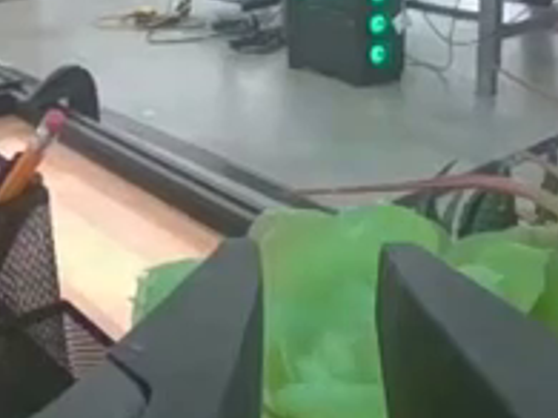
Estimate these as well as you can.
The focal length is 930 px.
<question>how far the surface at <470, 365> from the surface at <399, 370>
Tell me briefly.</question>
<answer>approx 24 mm</answer>
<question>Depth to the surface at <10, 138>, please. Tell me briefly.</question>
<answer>The depth is 762 mm.</answer>
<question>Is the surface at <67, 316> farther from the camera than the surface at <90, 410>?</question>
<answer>Yes</answer>
